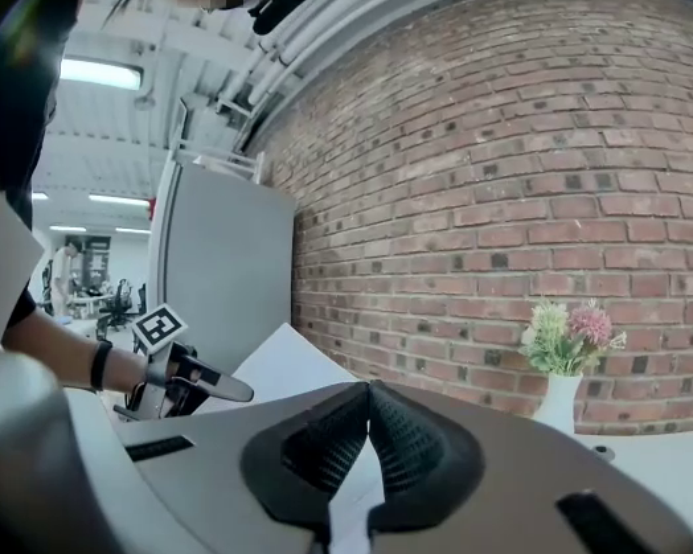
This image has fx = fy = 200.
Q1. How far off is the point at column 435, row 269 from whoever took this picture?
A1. 0.522 metres.

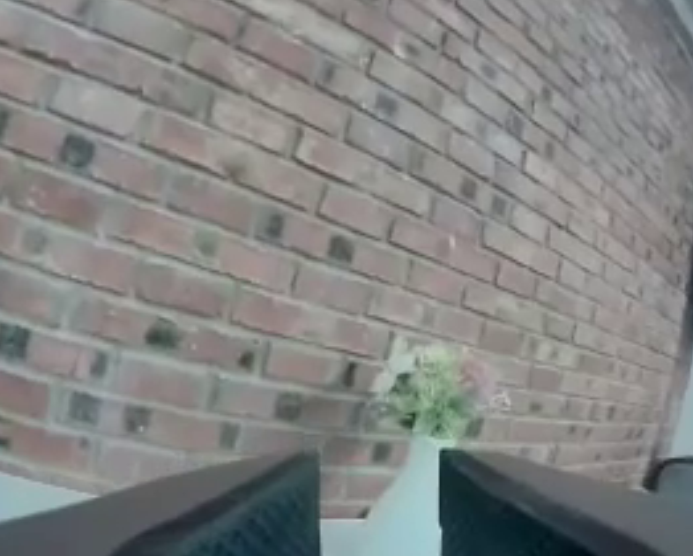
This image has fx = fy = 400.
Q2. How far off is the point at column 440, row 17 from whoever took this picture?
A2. 0.641 metres.

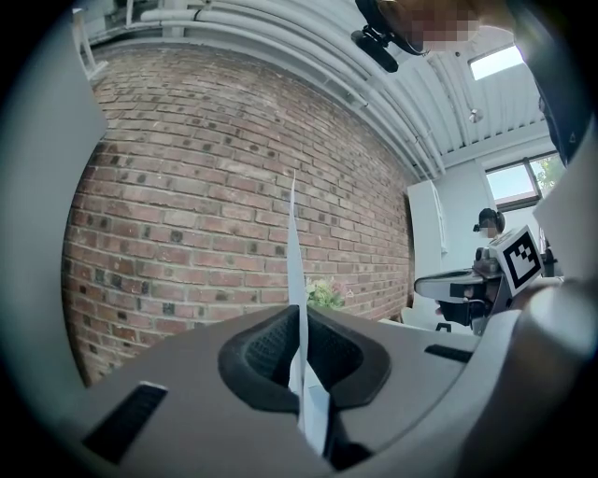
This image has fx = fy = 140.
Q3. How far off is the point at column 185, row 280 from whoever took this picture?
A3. 0.378 metres.

